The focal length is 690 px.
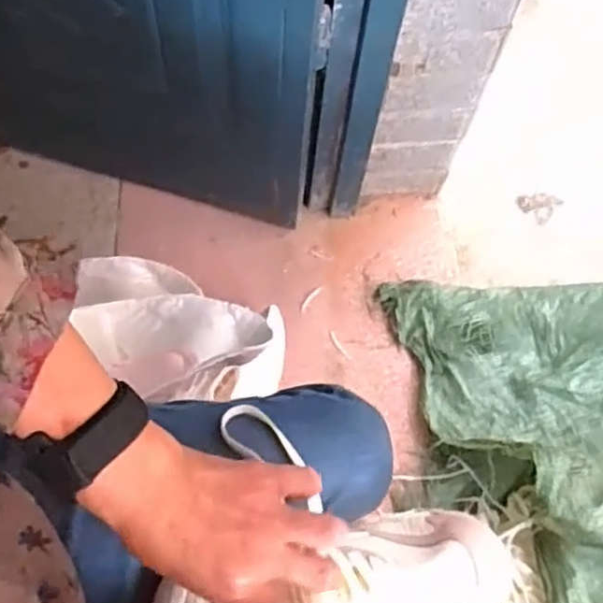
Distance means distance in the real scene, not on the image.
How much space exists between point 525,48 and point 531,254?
0.405 meters

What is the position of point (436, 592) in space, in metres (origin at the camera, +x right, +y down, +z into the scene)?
(0.087, 0.188, 0.445)

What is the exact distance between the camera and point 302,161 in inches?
37.66

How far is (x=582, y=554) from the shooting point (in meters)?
0.799

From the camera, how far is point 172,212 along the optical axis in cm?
105.8

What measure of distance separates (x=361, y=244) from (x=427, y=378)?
9.07 inches

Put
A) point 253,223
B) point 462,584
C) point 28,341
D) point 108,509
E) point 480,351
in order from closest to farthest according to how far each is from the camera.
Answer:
point 28,341, point 108,509, point 462,584, point 480,351, point 253,223

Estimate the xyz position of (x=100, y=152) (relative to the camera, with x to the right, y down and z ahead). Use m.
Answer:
(-0.304, -0.224, 1.045)

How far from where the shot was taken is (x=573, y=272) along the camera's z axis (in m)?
1.121

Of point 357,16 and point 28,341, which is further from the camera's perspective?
point 357,16

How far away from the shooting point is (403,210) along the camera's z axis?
108.9 centimetres

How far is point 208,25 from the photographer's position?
83.5 cm

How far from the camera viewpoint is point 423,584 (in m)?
0.442

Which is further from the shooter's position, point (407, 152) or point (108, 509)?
point (407, 152)

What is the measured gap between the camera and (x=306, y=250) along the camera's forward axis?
1.048 meters

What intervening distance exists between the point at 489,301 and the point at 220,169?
1.388 feet

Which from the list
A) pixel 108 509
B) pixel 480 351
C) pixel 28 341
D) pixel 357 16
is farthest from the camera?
pixel 480 351

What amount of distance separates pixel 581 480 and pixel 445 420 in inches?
8.13

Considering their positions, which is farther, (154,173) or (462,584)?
(154,173)

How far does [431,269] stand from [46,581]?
0.749m

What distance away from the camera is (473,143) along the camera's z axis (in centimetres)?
115.8

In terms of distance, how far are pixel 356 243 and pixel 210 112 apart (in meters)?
0.288

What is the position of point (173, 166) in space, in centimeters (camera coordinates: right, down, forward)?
(-19.0, -19.9, 102.8)
